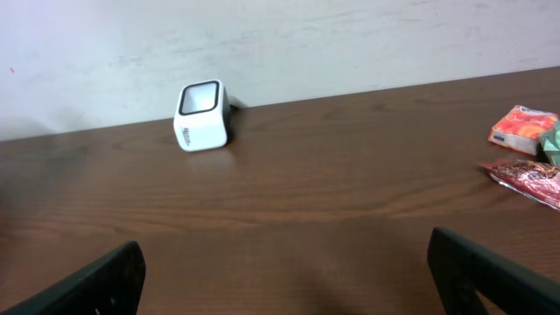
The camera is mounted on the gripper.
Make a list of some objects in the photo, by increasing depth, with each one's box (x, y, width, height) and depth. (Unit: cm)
1. red shiny snack packet: [480, 159, 80, 52], 28.7 cm
2. green packet: [539, 121, 21, 44], 30.4 cm
3. orange and white packet: [488, 105, 72, 50], 34.8 cm
4. white cube device: [173, 80, 57, 71], 47.1 cm

